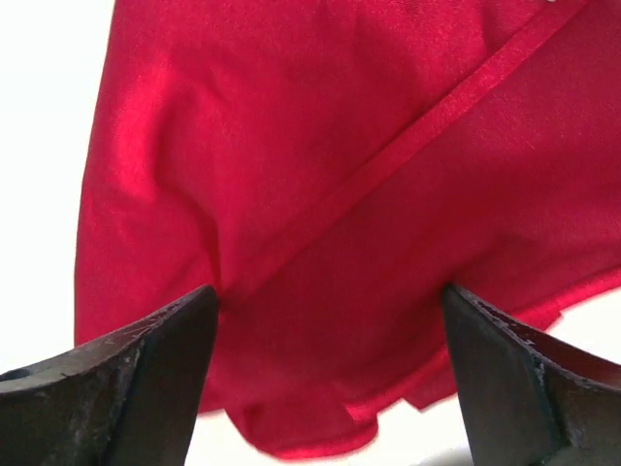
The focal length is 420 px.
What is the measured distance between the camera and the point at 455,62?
0.446 feet

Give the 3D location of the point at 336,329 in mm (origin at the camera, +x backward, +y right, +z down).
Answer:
(-166, 10, 38)

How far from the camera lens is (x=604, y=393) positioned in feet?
0.190

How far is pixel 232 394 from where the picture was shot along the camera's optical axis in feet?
0.637

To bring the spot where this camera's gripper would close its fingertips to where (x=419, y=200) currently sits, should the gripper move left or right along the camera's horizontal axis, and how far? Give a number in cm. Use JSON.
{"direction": "right", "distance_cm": 3.1}

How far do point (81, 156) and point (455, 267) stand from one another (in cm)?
20.7

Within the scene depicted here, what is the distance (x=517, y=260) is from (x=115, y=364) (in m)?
0.127

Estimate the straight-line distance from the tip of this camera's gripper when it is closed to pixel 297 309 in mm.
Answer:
25

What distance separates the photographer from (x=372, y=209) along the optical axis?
0.148m

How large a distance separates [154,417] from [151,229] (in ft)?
0.349

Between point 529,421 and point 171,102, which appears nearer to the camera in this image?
point 529,421

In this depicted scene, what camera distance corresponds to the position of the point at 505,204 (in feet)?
0.445

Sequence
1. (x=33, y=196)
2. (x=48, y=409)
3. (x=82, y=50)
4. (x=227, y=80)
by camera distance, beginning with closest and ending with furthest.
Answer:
(x=48, y=409), (x=227, y=80), (x=82, y=50), (x=33, y=196)

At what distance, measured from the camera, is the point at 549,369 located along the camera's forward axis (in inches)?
2.95

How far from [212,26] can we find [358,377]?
14.8 cm

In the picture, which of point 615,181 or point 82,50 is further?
point 82,50

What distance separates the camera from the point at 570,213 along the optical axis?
5.46 inches

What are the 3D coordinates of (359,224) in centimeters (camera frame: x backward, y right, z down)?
(-15.1, 1.8, -0.3)

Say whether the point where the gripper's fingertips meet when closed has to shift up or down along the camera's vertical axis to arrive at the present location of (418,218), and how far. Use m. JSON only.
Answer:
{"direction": "up", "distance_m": 0.026}

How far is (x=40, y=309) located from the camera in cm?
27.3

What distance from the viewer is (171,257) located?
0.191 meters

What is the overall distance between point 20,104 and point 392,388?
0.254 meters

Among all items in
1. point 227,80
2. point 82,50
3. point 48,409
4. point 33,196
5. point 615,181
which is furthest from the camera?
point 33,196

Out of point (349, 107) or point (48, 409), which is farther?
point (349, 107)

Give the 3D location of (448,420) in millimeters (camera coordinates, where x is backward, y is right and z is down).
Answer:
(-182, 62, 84)

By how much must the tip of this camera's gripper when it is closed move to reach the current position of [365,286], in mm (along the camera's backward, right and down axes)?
(-8, 14, -1)

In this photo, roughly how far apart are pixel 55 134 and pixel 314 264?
0.584 feet
